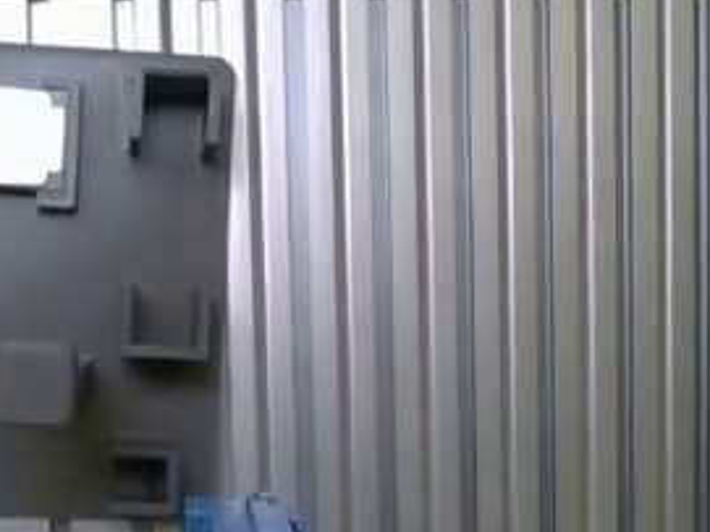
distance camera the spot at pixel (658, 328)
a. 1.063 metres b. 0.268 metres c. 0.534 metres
c.

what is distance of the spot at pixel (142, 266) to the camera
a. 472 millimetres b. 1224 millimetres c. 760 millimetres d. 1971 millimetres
a.

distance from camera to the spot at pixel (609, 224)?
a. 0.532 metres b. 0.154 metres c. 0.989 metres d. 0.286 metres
a.

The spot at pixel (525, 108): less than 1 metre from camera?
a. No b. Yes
b.

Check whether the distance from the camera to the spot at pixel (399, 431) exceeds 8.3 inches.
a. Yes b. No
a.

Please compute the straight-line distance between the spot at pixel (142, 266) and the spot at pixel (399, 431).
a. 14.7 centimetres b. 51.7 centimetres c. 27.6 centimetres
a.

